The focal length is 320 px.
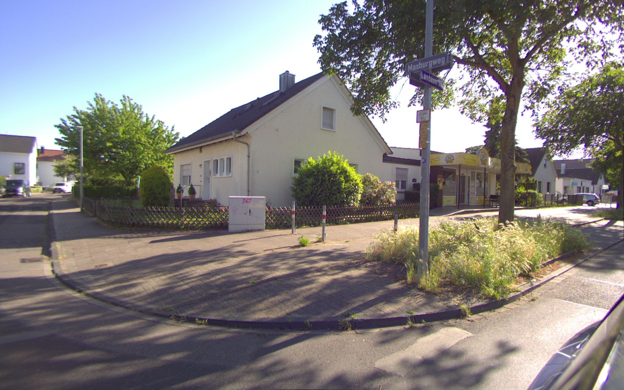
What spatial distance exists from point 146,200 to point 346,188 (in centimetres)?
781

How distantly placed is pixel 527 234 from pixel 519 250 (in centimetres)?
152

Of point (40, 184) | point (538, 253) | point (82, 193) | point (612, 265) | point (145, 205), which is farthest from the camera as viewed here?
point (40, 184)

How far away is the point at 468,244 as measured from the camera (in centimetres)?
681

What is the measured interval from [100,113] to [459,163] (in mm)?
24690

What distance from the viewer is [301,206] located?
13519mm

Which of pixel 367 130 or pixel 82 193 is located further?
pixel 82 193

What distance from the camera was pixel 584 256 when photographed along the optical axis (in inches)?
311

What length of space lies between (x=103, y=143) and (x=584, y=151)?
1329 inches

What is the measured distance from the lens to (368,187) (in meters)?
15.6

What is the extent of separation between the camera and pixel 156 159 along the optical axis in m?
25.8

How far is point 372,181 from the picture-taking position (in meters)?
15.2

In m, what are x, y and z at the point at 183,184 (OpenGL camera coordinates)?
(-7.94, 0.43, -20.55)

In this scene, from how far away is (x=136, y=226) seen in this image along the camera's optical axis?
10.4 meters

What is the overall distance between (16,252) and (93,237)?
177 cm

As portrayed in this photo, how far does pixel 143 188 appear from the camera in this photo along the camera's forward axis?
12.5 meters

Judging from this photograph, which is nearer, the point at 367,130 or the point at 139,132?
the point at 367,130

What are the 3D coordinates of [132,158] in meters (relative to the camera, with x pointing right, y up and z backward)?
(-12.42, 2.23, -22.89)

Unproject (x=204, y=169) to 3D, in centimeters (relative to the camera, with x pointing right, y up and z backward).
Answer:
(-557, 110, -1733)

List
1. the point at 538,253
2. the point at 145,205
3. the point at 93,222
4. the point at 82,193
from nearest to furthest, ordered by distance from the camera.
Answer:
1. the point at 538,253
2. the point at 145,205
3. the point at 93,222
4. the point at 82,193

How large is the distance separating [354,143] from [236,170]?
21.0 ft

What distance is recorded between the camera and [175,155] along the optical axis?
2124 centimetres

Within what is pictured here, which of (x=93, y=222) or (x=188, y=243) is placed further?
(x=93, y=222)
